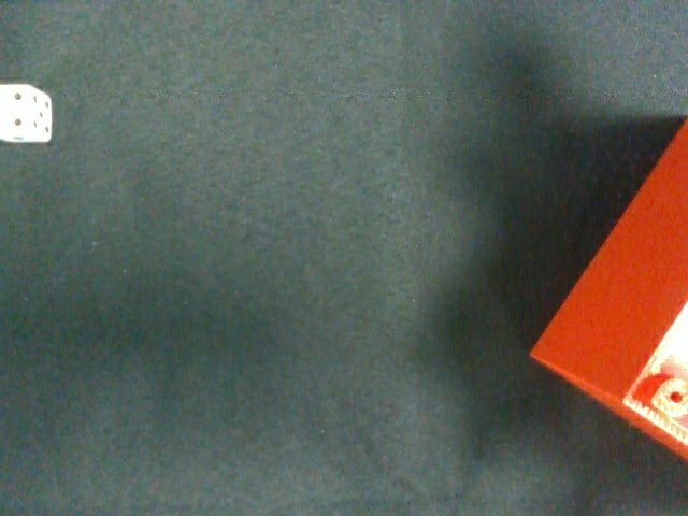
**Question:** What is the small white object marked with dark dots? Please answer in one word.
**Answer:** Die

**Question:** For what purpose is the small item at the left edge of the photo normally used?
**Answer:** It is normally rolled to produce a random number in games.

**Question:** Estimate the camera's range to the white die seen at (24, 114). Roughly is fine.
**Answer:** 9 in, roughly.

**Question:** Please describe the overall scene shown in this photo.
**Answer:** A dark, slightly textured surface fills most of the view. A small white die lies at the upper left edge, and part of a red, box-like object with a pale patterned area enters from the right. Soft shadows fall across the surface, and no gripper fingers are visible.

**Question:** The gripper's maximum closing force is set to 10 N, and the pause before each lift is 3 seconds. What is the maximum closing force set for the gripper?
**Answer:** The maximum closing force is set to 10 N.

